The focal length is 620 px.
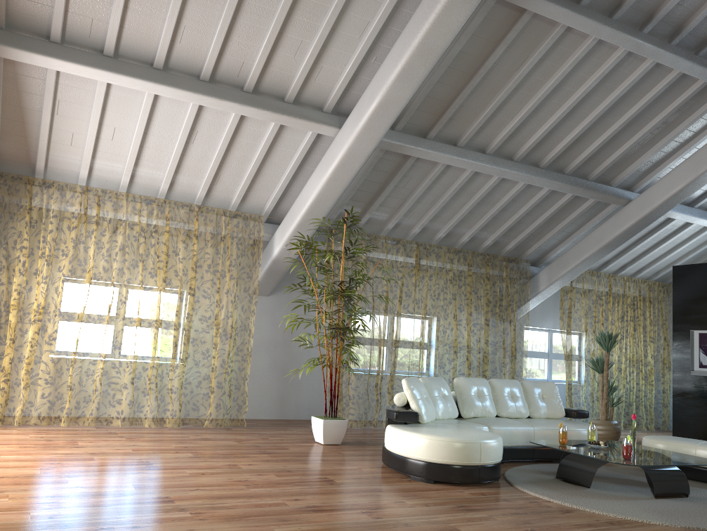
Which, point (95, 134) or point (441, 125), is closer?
point (95, 134)

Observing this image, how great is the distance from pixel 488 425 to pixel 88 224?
11037 millimetres

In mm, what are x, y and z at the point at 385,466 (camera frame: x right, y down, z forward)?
(283, 1792, 5571)

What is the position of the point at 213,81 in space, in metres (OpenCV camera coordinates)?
(-1.35, -1.77, 6.00)

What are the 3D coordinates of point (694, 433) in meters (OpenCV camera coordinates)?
(4.84, 2.38, 8.83)

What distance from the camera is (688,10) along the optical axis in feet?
19.9

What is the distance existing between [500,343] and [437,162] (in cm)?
776

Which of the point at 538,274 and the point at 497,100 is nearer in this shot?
the point at 497,100

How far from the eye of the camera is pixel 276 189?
7463mm

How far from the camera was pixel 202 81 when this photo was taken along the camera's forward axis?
588 cm

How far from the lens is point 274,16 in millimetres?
5436

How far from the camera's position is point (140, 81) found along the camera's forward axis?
555 centimetres

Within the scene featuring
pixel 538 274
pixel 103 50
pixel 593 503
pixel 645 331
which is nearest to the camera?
pixel 593 503

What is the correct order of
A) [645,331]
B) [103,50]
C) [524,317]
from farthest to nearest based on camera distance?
1. [645,331]
2. [524,317]
3. [103,50]

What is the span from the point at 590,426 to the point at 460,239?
12.5 ft

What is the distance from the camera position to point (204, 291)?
13317 mm

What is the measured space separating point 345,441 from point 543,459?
210 cm

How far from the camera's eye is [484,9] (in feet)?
18.5

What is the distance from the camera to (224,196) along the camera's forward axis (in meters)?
7.49

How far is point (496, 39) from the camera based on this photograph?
19.8 feet

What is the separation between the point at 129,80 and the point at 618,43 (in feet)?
15.0

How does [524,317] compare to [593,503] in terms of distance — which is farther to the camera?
[524,317]

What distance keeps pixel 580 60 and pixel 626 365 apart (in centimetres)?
1250
